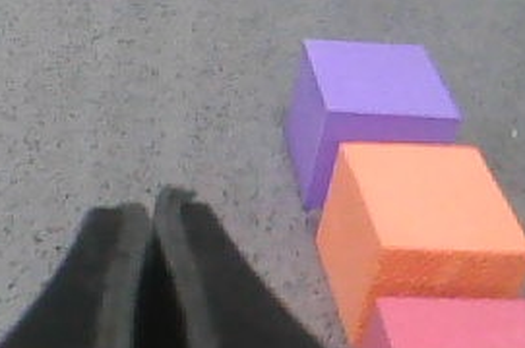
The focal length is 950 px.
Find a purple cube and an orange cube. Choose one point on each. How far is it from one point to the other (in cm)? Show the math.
Purple cube: at (363, 91), depth ≈ 43.6 cm
Orange cube: at (419, 217), depth ≈ 36.5 cm
Offset in the image plane ≈ 4.5 cm
Depth offset = 43.6 − 36.5 = 7.1 cm
Straight-line distance = √(offset in the image plane² + depth offset²) = √(4.5² + 7.1²) = 8.4 cm
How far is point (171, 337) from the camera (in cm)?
9.3
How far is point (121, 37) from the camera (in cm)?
56.8
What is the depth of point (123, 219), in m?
0.111
